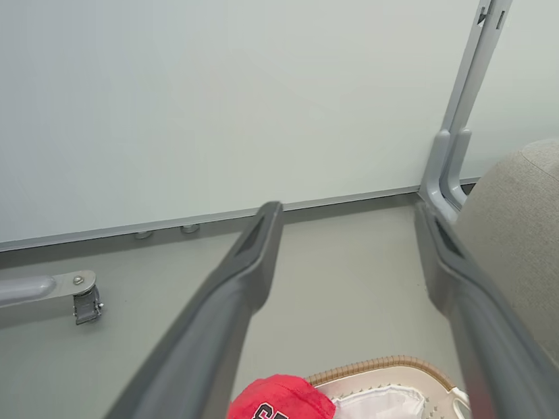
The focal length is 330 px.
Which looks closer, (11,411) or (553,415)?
(553,415)

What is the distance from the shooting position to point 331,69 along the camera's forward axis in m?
0.57

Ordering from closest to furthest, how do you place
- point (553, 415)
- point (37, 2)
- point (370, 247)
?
point (553, 415), point (37, 2), point (370, 247)

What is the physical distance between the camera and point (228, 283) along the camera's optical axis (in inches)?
3.05

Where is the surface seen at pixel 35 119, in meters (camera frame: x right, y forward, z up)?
(-0.351, 0.526, 0.132)

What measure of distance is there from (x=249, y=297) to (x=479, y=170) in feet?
3.09

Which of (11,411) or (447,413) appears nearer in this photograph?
(447,413)

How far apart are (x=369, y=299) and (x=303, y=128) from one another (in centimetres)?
36.0

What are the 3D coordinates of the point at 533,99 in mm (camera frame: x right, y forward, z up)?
(635, 712, 278)

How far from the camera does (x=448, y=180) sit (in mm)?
786

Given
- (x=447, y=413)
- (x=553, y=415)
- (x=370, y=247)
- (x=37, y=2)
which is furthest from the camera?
(x=370, y=247)

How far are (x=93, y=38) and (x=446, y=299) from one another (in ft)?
1.83

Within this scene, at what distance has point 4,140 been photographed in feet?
1.76

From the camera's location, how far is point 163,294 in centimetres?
65.5

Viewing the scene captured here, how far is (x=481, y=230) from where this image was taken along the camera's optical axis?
1.663ft

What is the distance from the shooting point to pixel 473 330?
6.4 cm

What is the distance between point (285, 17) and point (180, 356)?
0.55 meters

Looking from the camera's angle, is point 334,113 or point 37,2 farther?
point 334,113

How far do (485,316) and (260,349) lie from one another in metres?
0.55

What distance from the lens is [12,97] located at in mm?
501

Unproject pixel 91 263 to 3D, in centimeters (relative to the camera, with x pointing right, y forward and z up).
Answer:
(-36.2, 71.2, -10.4)

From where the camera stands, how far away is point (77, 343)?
58.4cm

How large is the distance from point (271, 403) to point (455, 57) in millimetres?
677
